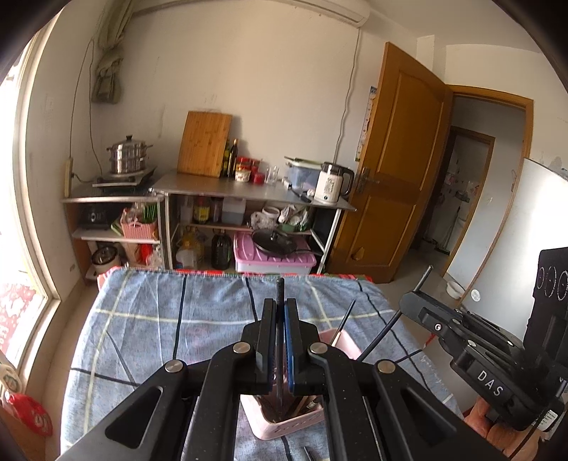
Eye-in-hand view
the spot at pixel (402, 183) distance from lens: 1.4 m
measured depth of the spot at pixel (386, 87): 1.0 m
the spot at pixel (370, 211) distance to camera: 1.5 m
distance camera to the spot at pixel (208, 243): 1.6 m
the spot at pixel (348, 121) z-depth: 1.4 m
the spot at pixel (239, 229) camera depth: 1.5 m
